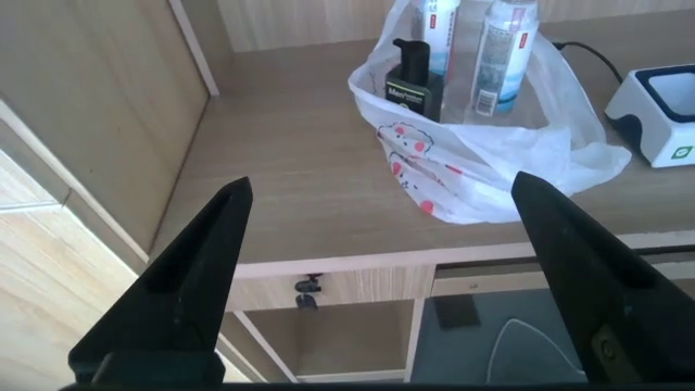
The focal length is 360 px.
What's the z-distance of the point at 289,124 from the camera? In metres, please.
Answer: approx. 0.51 m
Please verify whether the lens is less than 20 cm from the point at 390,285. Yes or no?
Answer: no
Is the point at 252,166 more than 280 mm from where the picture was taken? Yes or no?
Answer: yes
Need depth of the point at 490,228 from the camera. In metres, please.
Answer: approx. 0.38 m
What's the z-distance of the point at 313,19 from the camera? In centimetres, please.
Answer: approx. 62 cm
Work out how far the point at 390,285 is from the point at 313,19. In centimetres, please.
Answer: approx. 47 cm
